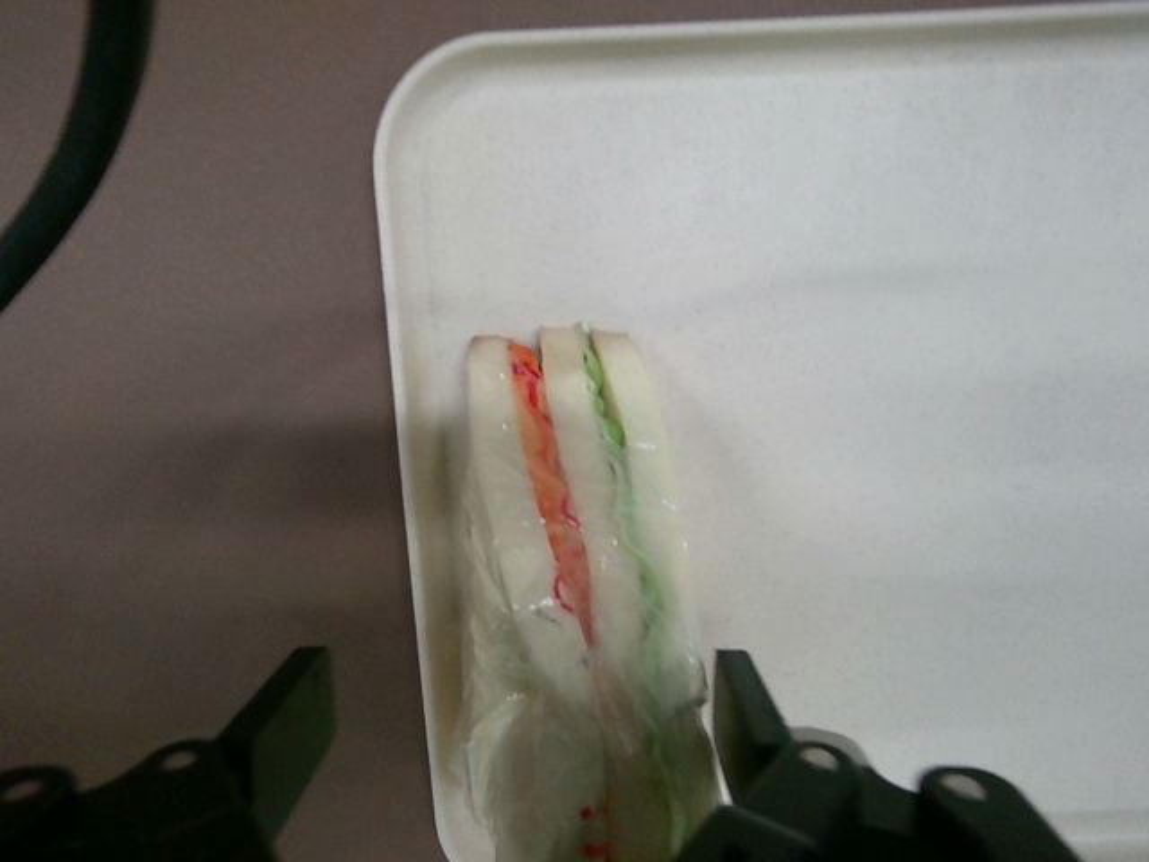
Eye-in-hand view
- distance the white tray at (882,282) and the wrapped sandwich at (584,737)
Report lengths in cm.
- 15.2 cm
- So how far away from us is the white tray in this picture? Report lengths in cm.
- About 20.4 cm from the camera.
